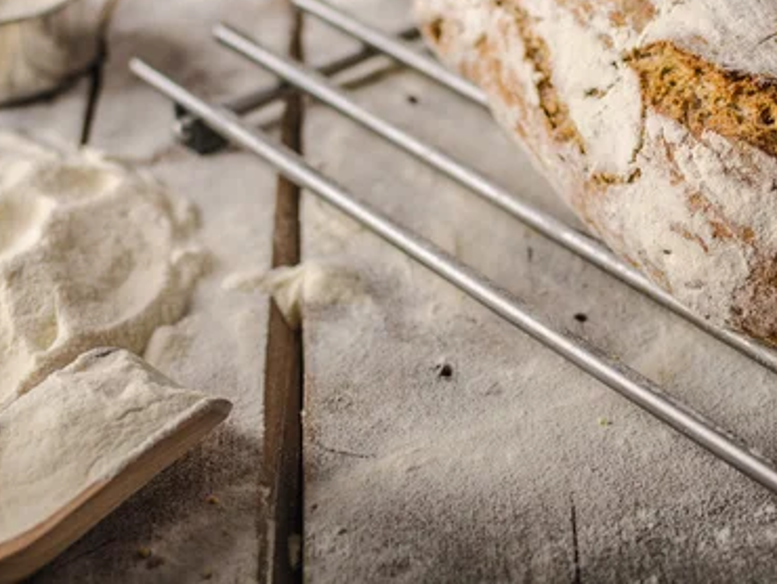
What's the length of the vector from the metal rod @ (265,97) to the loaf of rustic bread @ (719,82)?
20.5 cm

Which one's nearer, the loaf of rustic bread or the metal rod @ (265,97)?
The loaf of rustic bread

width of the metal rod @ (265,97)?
0.5 cm

